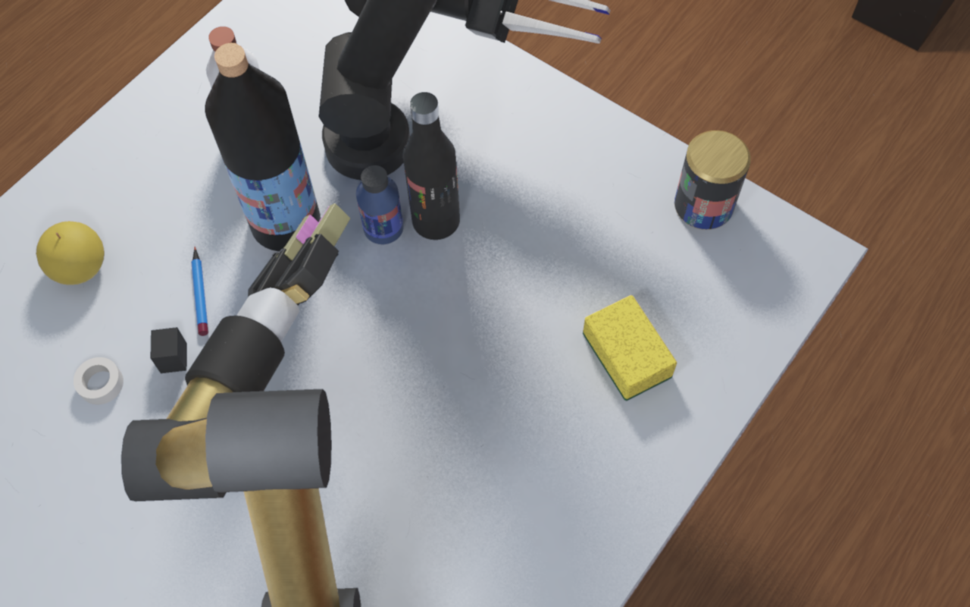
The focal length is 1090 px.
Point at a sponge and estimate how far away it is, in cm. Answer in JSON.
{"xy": [629, 347], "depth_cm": 121.9}
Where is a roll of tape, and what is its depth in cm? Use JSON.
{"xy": [92, 370], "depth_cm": 124.9}
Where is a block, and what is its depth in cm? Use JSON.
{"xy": [168, 350], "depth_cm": 122.4}
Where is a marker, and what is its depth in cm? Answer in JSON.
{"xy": [199, 294], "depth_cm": 129.0}
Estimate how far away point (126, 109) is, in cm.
143.3
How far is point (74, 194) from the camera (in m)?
1.373
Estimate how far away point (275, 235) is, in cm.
129.7
